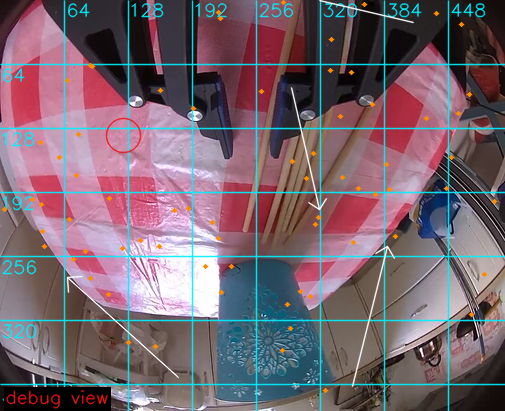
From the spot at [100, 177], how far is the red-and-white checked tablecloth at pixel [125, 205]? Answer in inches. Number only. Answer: 1.4
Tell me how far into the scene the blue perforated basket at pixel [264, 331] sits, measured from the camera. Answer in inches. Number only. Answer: 5.9
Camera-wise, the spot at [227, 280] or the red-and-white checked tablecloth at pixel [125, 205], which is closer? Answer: red-and-white checked tablecloth at pixel [125, 205]
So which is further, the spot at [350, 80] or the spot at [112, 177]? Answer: spot at [112, 177]
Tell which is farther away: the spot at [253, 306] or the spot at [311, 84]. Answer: spot at [253, 306]
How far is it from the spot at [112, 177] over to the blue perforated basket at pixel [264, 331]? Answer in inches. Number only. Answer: 7.4
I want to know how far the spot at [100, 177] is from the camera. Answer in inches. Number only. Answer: 4.9
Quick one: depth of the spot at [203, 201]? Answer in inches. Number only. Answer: 6.2
